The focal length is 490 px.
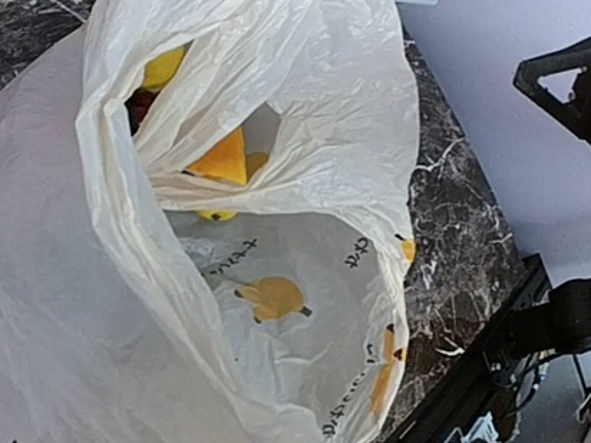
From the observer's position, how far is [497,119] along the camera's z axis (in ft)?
2.550

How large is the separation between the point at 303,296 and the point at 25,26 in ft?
0.990

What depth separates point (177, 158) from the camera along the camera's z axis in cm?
21.0

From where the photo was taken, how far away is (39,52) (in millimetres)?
332

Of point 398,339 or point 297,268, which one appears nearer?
point 398,339

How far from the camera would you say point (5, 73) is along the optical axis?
309 mm

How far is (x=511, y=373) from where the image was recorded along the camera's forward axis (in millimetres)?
587

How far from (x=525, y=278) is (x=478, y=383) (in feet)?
0.809

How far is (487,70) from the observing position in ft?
2.500

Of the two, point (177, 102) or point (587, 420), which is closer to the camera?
point (177, 102)

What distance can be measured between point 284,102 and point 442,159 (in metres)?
0.480

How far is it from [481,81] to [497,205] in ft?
0.701

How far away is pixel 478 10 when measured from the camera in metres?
0.736

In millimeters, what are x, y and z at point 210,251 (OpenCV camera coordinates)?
(-60, 21, 345)

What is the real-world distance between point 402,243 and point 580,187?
598mm

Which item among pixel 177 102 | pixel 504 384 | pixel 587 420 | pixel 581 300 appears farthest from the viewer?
pixel 587 420

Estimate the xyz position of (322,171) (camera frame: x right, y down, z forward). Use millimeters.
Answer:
(13, -24, 240)

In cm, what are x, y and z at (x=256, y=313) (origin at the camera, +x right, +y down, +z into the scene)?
(-2.6, 6.1, 32.4)

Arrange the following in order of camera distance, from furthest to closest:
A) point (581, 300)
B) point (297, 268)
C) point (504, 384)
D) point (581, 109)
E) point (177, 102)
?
point (504, 384) → point (581, 300) → point (297, 268) → point (581, 109) → point (177, 102)

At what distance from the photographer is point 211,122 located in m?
0.205

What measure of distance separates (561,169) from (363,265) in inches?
23.37

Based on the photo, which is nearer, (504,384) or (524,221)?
(504,384)

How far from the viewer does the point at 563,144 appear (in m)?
0.713
